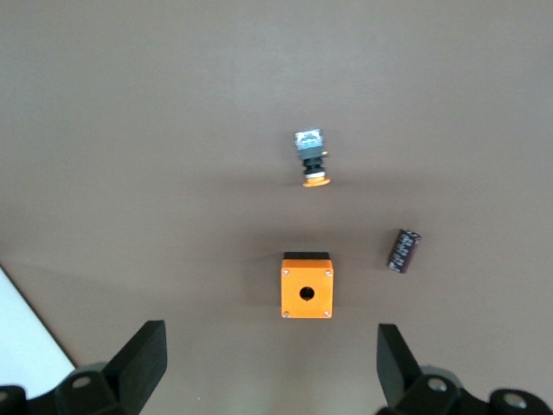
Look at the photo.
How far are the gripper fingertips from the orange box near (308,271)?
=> 345 mm
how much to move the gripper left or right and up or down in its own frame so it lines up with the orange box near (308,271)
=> 27 mm to the right / 79 mm down
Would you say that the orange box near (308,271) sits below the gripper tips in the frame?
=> no
